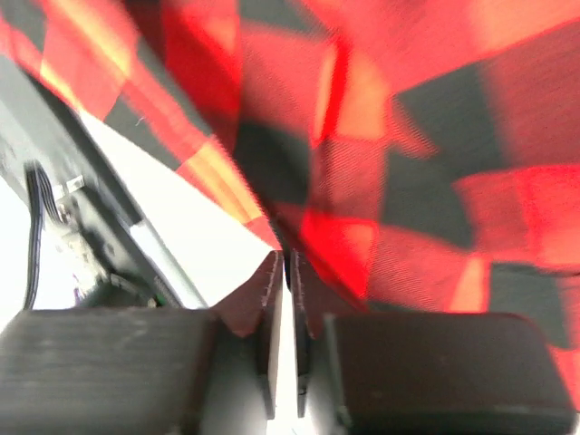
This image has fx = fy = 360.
[INFO] distant one of the surface at x=351, y=274, the surface at x=536, y=178: the surface at x=351, y=274
[INFO] camera depth of the surface at x=169, y=162: 6.9 in
[INFO] the surface at x=345, y=66 depth: 5.1 in
[INFO] the surface at x=557, y=275 depth value: 5.3 in
[INFO] depth to the surface at x=147, y=187: 8.6 in
